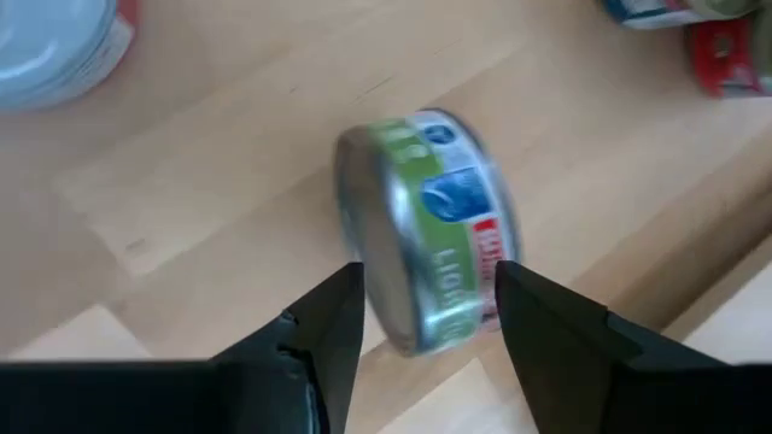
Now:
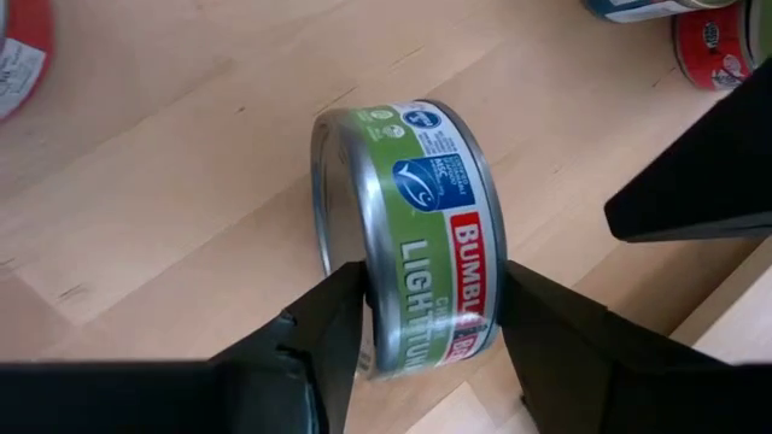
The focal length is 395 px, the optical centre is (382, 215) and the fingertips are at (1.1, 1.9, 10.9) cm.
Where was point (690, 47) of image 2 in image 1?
[702, 55]
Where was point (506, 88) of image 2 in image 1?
[524, 87]
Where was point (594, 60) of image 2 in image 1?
[609, 62]
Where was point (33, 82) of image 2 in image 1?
[120, 56]
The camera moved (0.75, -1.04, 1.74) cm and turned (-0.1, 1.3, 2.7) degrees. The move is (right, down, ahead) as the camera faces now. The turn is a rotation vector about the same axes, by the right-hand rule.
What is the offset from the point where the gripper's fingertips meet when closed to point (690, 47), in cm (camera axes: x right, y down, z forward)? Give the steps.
Same point in image 1: (702, 55)
Lens distortion: small
With the camera's turn undone = (702, 55) rotated by (0.1, -1.3, -2.7) degrees = (680, 43)
Shift in x = 680 - 690 = -10 px
Pixels from centre = 680 - 382 = 298 px
Depth = (focal length * move right - pixels from centre * move ahead) / shift = (395 * 0.75 - 298 * 1.74) / (-10) = (296.25 - 518.52) / (-10) = -222.27 / (-10) = 22.2 cm
Right of the camera ~ 17.6 cm
Down from the camera ~ -9.6 cm
From the fingertips = (right, down, depth) - fingertips = (17.6, -9.6, 22.2) - (1.1, 1.9, 10.9) = (16.5, -11.5, 11.3) cm
Between the fingers? no
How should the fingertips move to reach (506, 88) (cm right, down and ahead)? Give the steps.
Same point in image 1: (524, 87)
Lens distortion: small
With the camera's turn undone = (524, 87) rotated by (0.1, -1.3, -2.7) degrees = (508, 81)
Shift in y = 81 - 88 = -7 px, too small to triangulate
Estimated depth ~ 18.5 cm
Right of the camera = (x - centre x) * depth / focal length = (506 - 382) * 18.5 / 395 = 5.8 cm
Down from the camera = (y - centre y) * depth / focal length = (88 - 215) * 18.5 / 395 = -5.9 cm
From the fingertips = (right, down, depth) - fingertips = (5.8, -5.9, 18.5) - (1.1, 1.9, 10.9) = (4.7, -7.8, 7.6) cm
Between the fingers? no
